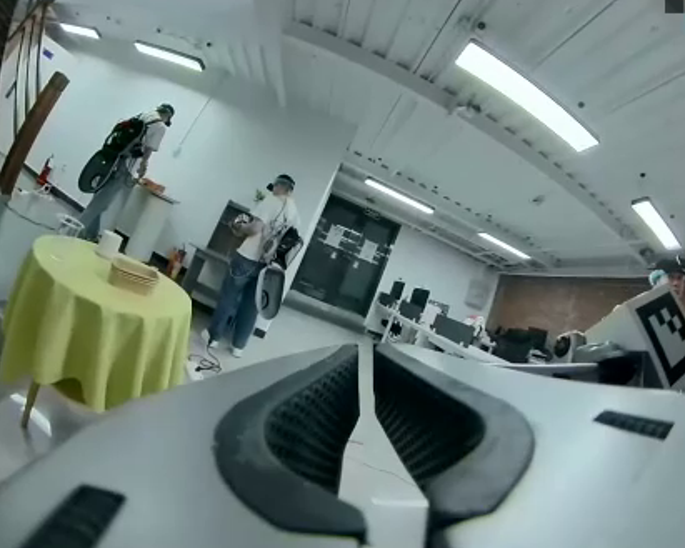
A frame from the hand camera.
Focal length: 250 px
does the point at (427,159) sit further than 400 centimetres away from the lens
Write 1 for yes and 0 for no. 0
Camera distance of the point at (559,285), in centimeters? About 395 centimetres.
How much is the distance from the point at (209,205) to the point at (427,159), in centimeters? About 277 centimetres.
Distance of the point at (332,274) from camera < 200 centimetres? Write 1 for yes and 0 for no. 0
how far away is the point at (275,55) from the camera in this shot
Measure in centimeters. About 173 centimetres.
